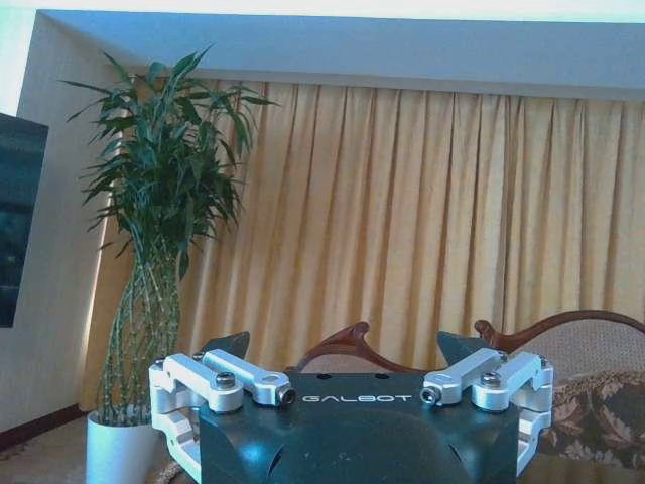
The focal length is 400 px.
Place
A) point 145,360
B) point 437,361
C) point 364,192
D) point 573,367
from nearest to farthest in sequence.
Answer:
point 573,367 < point 145,360 < point 437,361 < point 364,192

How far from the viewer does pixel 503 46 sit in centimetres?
188.0

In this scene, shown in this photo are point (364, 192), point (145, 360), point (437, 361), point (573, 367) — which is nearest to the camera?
point (573, 367)

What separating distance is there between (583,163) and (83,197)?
303.5 centimetres

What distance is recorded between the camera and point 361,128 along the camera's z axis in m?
2.544

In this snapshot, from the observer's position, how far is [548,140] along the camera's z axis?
2.421 m

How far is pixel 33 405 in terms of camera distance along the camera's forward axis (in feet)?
7.403

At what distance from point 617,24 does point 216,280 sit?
7.879 ft

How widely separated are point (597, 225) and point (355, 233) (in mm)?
1427

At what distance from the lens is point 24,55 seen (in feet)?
6.521

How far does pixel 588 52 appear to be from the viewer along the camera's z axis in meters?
1.852

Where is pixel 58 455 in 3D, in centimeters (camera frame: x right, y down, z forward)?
(-140.1, 110.6, 208.4)

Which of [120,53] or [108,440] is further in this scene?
[120,53]

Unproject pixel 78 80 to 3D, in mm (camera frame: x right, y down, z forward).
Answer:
(-1420, -961, 2277)

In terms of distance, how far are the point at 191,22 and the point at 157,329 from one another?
1.540 metres

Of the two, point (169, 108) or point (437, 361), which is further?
point (437, 361)

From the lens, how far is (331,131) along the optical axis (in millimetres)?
2566

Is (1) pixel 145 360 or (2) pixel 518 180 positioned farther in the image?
(2) pixel 518 180

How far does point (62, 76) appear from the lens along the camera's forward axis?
220.6cm

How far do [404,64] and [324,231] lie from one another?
1058mm

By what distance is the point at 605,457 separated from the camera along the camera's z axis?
1.396 metres

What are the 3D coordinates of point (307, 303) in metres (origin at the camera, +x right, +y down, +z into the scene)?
(-0.099, 0.350, 2.465)

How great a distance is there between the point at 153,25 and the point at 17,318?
1707mm
